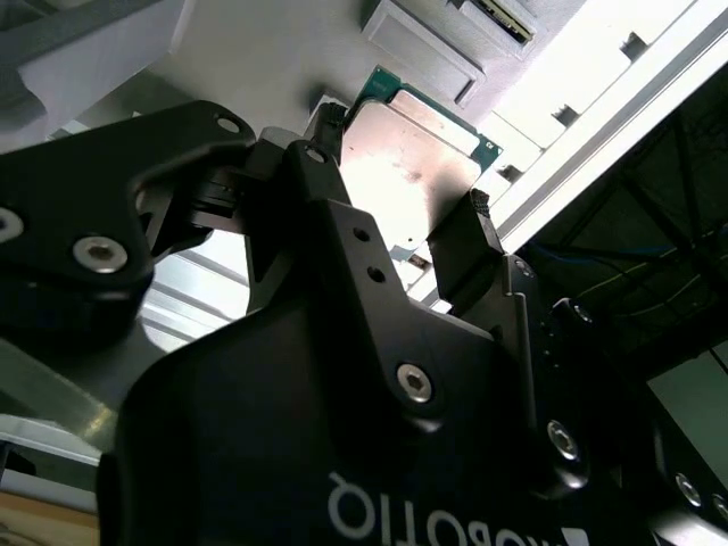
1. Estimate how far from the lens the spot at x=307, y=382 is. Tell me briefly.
I'd say 7.0 centimeters.
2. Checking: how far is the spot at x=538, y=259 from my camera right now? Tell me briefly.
I'd say 127.5 centimeters.
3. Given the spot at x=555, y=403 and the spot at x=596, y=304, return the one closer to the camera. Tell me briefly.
The nearer one is the spot at x=555, y=403.
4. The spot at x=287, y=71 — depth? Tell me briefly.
That's 21.4 centimeters.
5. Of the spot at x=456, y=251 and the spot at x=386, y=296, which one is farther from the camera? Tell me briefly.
I'd go with the spot at x=456, y=251.
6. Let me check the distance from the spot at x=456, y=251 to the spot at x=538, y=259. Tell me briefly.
122.2 centimeters or so.
